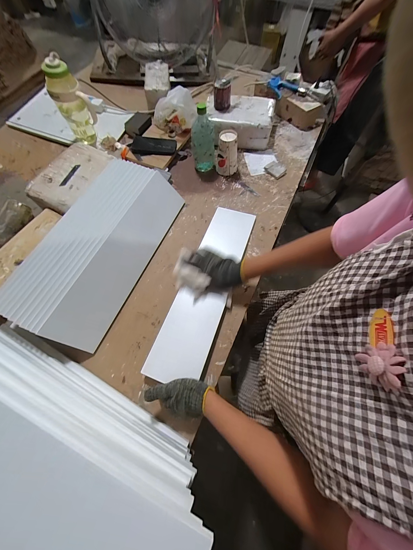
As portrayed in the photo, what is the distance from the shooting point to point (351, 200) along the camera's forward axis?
169.6 cm

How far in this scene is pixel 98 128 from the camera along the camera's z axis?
964 mm

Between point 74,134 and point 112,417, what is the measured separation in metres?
0.997

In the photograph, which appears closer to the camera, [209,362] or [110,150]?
[209,362]

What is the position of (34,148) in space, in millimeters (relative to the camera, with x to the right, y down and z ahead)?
(-709, -522, 840)

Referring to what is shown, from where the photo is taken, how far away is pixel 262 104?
2.588 feet

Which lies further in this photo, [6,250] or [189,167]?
[189,167]

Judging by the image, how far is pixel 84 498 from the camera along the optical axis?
0.914 feet

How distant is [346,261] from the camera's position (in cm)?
24.5

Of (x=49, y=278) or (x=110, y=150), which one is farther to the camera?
(x=110, y=150)

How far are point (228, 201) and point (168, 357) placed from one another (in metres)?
0.546

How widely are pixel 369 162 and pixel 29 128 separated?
202.2cm

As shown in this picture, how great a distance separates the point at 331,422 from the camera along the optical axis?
18.9 centimetres

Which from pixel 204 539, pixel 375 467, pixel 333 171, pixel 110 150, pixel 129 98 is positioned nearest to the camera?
pixel 375 467

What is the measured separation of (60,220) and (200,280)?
463 mm

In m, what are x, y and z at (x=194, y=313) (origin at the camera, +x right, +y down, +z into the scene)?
(-0.032, 0.100, 0.533)

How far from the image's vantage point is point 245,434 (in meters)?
0.361

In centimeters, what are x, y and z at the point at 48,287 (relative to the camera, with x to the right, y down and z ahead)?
(-39.7, 3.1, 51.2)

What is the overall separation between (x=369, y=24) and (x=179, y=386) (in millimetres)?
1871

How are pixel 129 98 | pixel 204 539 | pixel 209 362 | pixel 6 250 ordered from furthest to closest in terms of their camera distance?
1. pixel 129 98
2. pixel 6 250
3. pixel 209 362
4. pixel 204 539

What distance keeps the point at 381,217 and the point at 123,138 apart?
101.4 centimetres

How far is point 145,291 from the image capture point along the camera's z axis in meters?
0.593

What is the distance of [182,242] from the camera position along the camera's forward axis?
26.26 inches
